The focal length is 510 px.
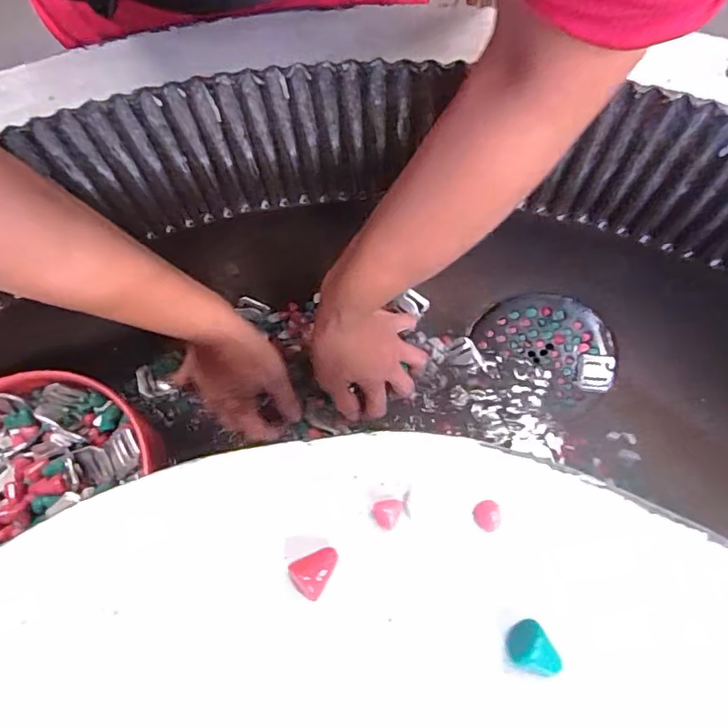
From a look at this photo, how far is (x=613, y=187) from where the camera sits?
0.33 meters

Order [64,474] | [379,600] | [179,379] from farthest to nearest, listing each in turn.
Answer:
[179,379] > [64,474] > [379,600]

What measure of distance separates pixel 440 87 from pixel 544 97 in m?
0.12

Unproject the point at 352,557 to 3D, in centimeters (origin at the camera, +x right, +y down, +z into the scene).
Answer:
(-0.4, 6.7, 17.7)

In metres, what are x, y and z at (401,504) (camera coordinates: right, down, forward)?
(0.013, 0.049, 0.178)

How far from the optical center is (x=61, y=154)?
30.0 cm

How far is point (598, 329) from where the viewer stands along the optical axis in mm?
458

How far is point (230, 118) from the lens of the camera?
31.1 centimetres

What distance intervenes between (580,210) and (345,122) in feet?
0.57

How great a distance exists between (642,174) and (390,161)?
159 mm

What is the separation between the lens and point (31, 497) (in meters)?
0.36

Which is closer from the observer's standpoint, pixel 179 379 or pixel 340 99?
pixel 340 99

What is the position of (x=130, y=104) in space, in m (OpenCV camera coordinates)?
(-0.131, -0.145, 0.287)

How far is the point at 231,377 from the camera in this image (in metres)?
0.39

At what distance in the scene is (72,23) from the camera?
14.46 inches

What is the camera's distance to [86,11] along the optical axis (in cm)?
35.4

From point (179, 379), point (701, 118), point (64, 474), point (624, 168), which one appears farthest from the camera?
point (179, 379)

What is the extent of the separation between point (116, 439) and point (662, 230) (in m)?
0.41

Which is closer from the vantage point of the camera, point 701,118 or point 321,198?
point 701,118

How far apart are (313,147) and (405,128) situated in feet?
0.20

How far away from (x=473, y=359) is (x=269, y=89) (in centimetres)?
29.4

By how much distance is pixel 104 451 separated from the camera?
37.3 cm

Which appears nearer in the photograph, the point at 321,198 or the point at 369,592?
the point at 369,592
